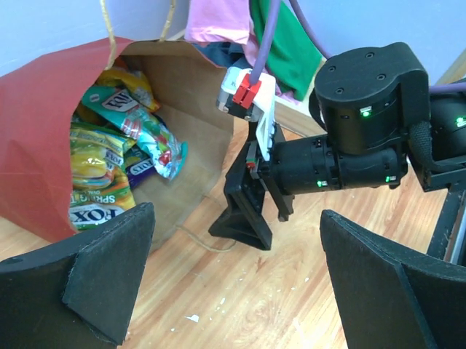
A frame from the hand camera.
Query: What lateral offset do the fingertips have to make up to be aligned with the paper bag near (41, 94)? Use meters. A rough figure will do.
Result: 0.17m left
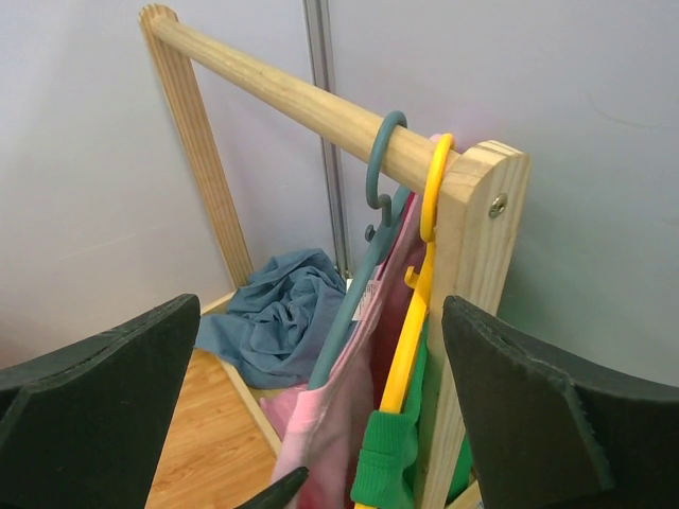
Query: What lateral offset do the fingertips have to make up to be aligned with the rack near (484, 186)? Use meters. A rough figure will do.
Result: 0.07m right
